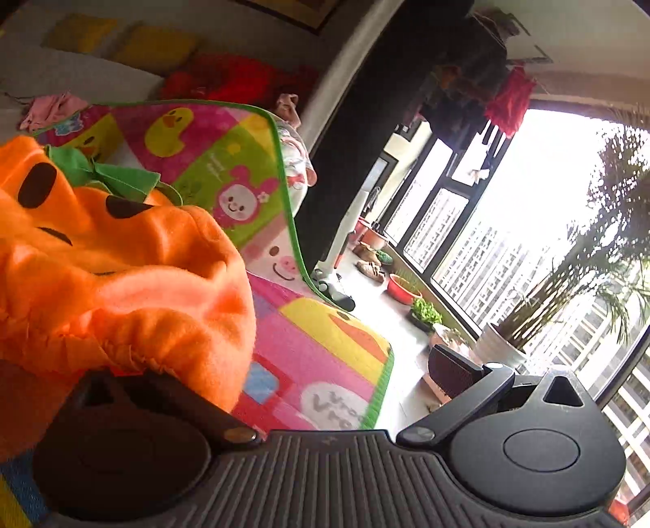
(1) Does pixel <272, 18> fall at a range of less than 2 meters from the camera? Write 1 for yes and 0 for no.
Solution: 1
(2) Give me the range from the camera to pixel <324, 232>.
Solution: 1.28 meters
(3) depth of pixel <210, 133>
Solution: 0.50 meters
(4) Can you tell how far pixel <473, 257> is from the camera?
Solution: 2.44 meters
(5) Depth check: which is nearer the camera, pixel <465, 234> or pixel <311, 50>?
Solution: Pixel <311, 50>
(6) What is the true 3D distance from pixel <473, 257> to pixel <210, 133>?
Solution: 2.45 meters
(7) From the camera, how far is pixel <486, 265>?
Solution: 2.30 meters
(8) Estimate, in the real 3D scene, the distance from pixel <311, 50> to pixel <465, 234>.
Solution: 2.08 meters
